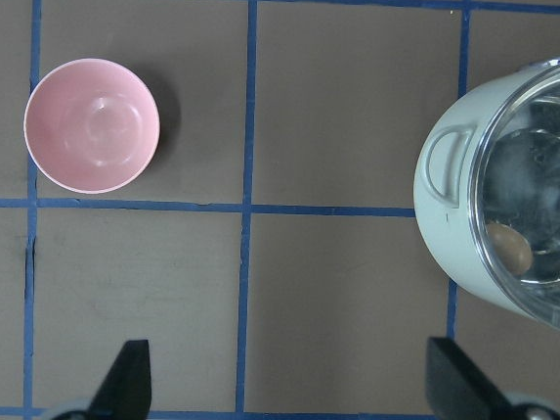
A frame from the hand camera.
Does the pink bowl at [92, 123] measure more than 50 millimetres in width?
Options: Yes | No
Yes
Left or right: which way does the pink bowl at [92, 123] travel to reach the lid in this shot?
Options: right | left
right
